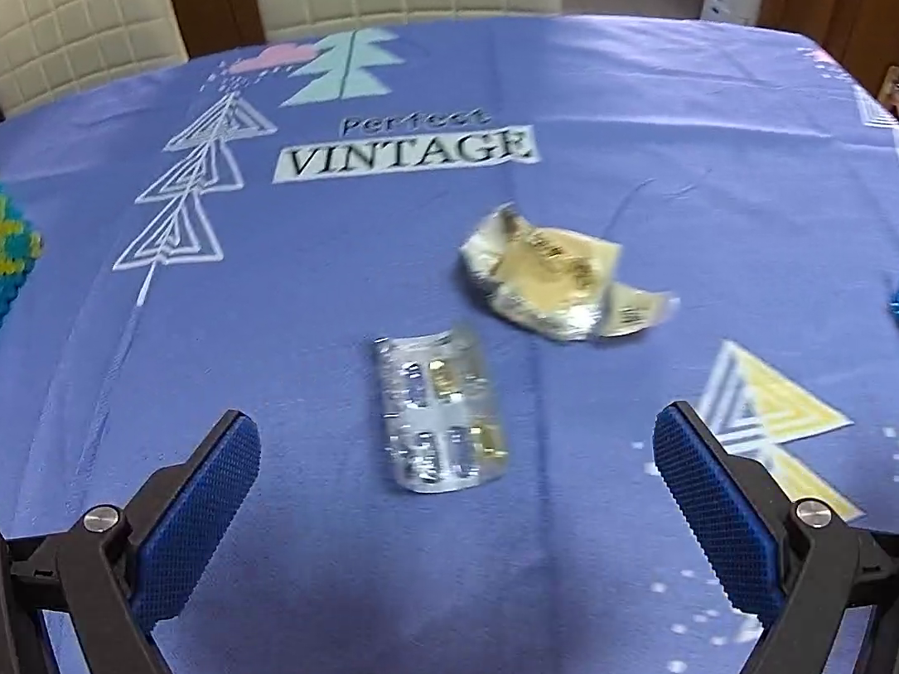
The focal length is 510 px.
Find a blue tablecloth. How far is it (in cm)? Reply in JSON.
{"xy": [621, 102], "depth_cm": 34.8}
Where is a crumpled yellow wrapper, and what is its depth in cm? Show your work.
Pixel: (543, 277)
Edge pixels: (547, 336), (583, 235)
Span in the image = √((583 - 547)² + (336 - 235)²) = 107 px
Actual span ≈ 5.0 cm
Depth = focal length × actual span / span in the image = 510 × 5.0 / 107 = 23.8 cm
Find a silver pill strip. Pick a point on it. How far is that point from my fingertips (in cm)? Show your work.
Where the fingertips would meet: pixel (455, 401), depth ≈ 13.1 cm
Silver pill strip: pixel (445, 410), depth ≈ 20.4 cm
Forward = object depth - fingertip depth = 20.4 - 13.1 = 7.3 cm
Right of the fingertips ≈ -0.4 cm
Down from the fingertips ≈ 2.3 cm
Distance = √(forward² + right² + down²) = √(7.3² + (-0.4)² + 2.3²) = 7.7 cm
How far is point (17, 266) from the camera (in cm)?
26.4
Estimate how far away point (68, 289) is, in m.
0.26
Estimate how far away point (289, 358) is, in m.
0.23
